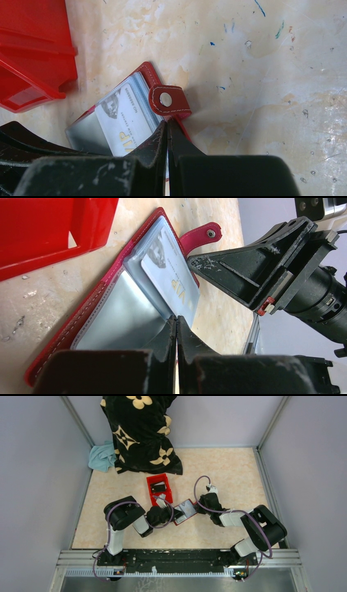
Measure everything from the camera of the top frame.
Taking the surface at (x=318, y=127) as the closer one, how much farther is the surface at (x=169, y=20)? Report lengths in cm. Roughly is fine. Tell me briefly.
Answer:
Estimated 5 cm.
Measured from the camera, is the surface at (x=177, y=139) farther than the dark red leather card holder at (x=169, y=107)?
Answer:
No
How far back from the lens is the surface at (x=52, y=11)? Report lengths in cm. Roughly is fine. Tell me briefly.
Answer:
20 cm from the camera.
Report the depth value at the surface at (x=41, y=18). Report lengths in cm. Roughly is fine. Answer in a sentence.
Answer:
The surface at (x=41, y=18) sits about 19 cm away.
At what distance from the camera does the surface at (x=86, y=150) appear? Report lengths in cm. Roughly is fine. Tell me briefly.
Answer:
21 cm or so.
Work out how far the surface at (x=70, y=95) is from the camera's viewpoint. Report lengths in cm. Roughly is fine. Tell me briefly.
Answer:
23 cm, roughly.
